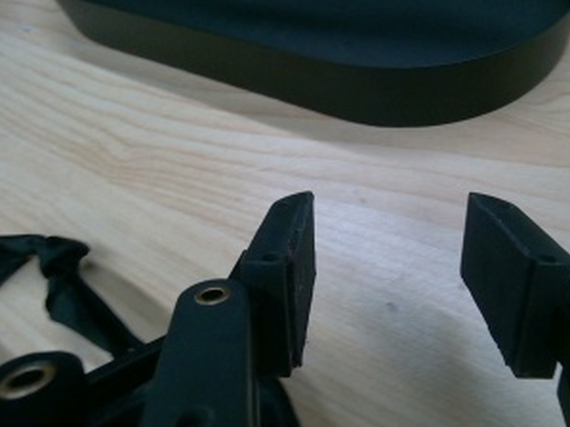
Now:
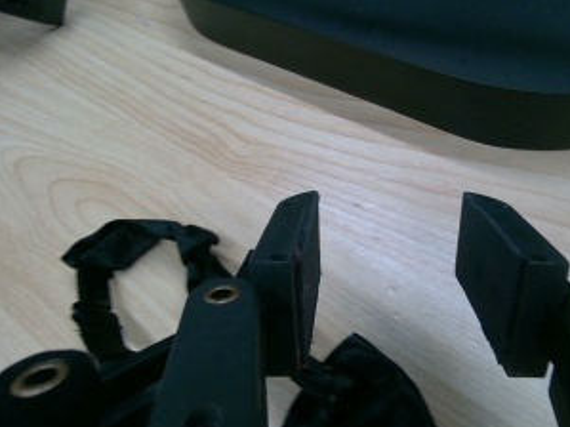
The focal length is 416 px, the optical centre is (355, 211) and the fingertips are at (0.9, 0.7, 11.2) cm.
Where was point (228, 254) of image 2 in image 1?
[103, 263]
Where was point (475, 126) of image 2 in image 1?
[361, 109]
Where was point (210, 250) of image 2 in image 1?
[81, 261]
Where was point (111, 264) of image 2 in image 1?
out of view
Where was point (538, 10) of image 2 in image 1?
out of view
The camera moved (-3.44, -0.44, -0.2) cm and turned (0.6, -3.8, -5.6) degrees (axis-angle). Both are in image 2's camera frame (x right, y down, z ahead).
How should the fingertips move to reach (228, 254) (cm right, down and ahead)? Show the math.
In image 1: (103, 263)
Lens distortion: small
Without the rotation = (103, 263) rotated by (-0.6, 3.8, 5.6) degrees = (135, 243)
Shift in x = 135 - 228 = -93 px
Pixels from centre = 135 - 355 = -220 px
Depth = (focal length * move right - pixels from centre * move ahead) / shift = (416 * (-3.44) - (-220) * (-0.2)) / (-93) = (-1431.04 - 44) / (-93) = -1475.04 / (-93) = 15.9 cm
Right of the camera = (x - centre x) * depth / focal length = (228 - 355) * 15.9 / 416 = -4.9 cm
Down from the camera = (y - centre y) * depth / focal length = (254 - 211) * 15.9 / 416 = 1.6 cm
From the fingertips = (right, down, depth) - fingertips = (-4.9, 1.6, 15.9) - (0.9, 0.7, 11.2) = (-5.8, 0.9, 4.7) cm
Would the fingertips close on that exact spot? no
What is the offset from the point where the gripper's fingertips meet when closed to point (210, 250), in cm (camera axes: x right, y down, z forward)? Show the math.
In image 1: (81, 261)
Lens distortion: small
Without the rotation = (81, 261) rotated by (-0.6, 3.8, 5.6) degrees = (115, 239)
Shift in x = 115 - 210 = -95 px
Pixels from centre = 115 - 355 = -240 px
Depth = (focal length * move right - pixels from centre * move ahead) / shift = (416 * (-3.44) - (-240) * (-0.2)) / (-95) = (-1431.04 - 48) / (-95) = -1479.04 / (-95) = 15.6 cm
Right of the camera = (x - centre x) * depth / focal length = (210 - 355) * 15.6 / 416 = -5.4 cm
Down from the camera = (y - centre y) * depth / focal length = (250 - 211) * 15.6 / 416 = 1.5 cm
From the fingertips = (right, down, depth) - fingertips = (-5.4, 1.5, 15.6) - (0.9, 0.7, 11.2) = (-6.3, 0.8, 4.4) cm
Would the fingertips close on that exact spot? no
